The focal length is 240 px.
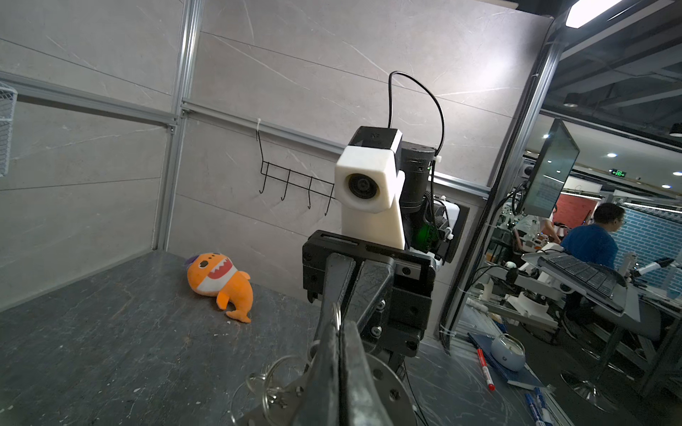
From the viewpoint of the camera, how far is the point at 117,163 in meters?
0.649

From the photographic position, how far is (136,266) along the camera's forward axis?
703 mm

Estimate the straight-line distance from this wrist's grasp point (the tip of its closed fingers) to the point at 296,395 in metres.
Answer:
0.027

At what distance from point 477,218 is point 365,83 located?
1.671 ft

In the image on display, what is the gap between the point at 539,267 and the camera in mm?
541

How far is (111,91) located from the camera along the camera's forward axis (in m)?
0.589

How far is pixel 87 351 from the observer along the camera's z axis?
0.446 meters

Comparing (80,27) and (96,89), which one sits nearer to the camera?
(80,27)

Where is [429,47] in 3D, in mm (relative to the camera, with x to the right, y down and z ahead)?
(255, -414, 684)

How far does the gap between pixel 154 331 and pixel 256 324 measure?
21.8 cm

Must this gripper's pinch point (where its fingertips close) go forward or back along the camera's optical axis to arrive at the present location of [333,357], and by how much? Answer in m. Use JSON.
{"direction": "back", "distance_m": 0.018}

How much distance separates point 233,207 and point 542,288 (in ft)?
3.222

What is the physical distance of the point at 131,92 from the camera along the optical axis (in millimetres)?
637

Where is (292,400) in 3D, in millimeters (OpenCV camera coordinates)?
(-20, 76, 97)

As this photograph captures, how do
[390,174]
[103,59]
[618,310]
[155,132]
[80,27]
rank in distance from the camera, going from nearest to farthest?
[390,174] < [618,310] < [80,27] < [103,59] < [155,132]

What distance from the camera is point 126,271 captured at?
67.5 cm

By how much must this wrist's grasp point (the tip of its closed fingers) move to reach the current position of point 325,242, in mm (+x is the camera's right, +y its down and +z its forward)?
(-11, -22, 88)

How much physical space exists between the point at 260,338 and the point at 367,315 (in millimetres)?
555

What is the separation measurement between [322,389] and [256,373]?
1.798 ft

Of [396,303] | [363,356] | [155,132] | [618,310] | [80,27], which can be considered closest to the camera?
[363,356]

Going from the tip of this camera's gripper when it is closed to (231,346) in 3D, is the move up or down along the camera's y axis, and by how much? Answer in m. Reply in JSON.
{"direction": "down", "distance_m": 0.258}

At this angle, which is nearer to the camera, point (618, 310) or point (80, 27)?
point (618, 310)

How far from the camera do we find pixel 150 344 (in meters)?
0.492

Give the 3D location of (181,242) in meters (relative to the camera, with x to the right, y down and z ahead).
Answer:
(-0.576, 0.139, 0.863)

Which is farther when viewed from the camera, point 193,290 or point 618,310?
point 193,290

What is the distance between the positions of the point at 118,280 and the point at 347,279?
77.2 cm

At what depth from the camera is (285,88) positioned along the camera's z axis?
0.750 m
